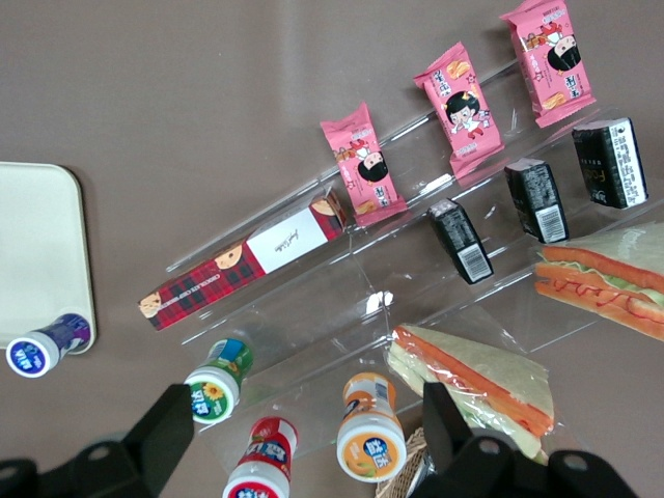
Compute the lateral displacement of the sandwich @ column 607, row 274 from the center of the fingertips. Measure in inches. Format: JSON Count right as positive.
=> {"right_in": 8.1}
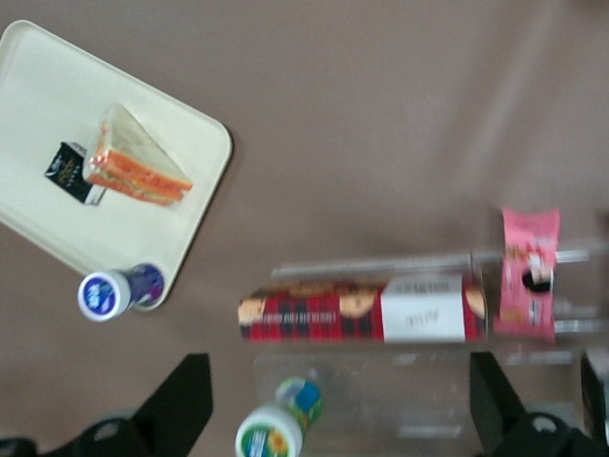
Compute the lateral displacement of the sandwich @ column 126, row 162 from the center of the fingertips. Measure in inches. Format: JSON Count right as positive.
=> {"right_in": -10.5}
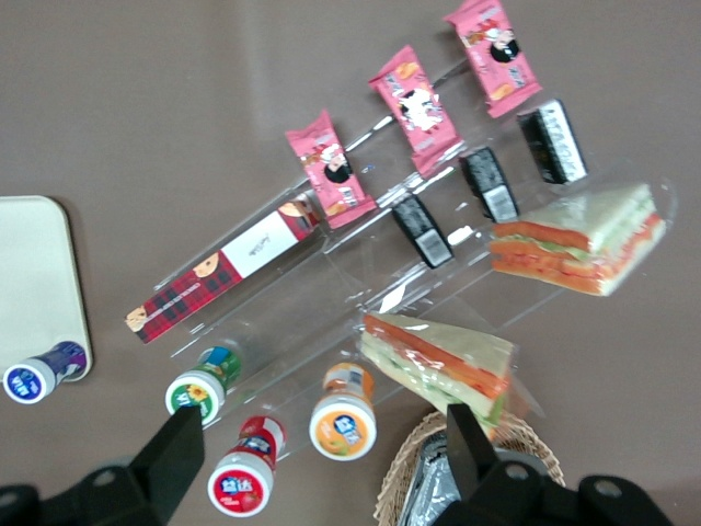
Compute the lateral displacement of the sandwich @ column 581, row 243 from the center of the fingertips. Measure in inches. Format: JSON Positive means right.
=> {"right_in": 6.5}
